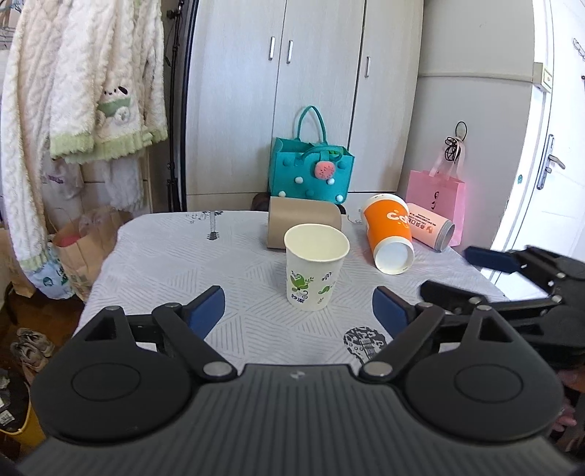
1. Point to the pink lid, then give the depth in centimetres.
not in this picture
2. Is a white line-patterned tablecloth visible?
yes
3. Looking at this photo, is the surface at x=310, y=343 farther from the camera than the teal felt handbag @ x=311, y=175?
no
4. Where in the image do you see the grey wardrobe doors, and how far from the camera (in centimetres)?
x=311, y=91, 98.5 centimetres
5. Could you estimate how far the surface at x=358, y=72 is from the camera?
100.5 centimetres
